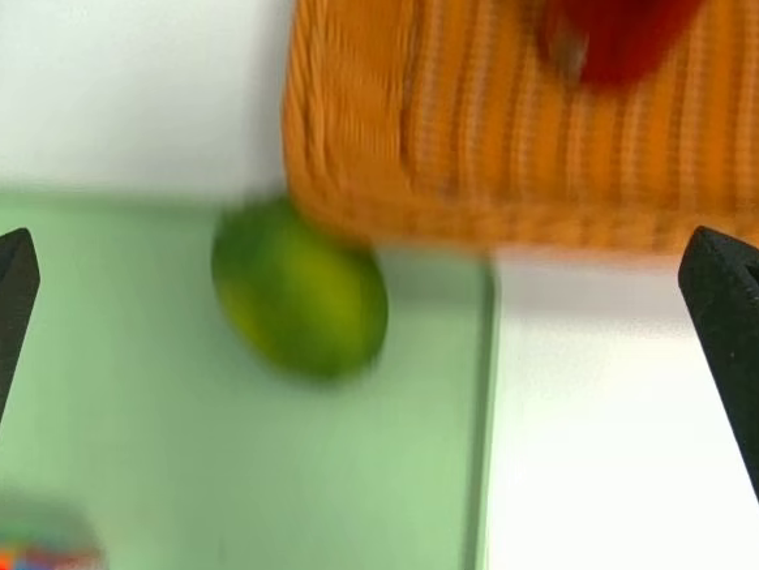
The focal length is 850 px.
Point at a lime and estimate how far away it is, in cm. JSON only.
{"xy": [299, 287], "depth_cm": 32.1}
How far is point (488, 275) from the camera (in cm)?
37.2
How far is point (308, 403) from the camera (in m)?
0.373
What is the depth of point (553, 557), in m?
0.344
